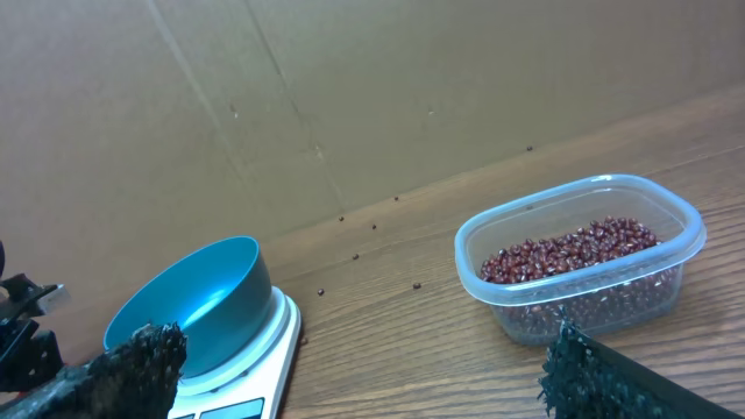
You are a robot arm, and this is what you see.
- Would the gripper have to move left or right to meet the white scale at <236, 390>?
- Left!
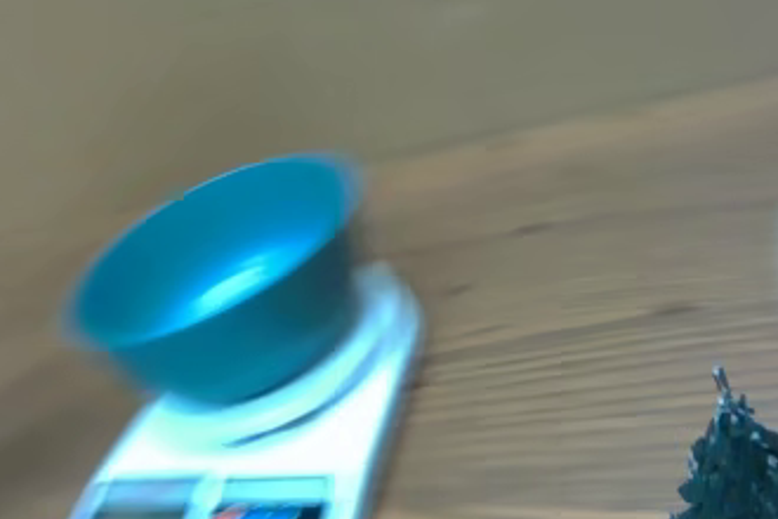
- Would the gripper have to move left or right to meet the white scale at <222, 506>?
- Left!
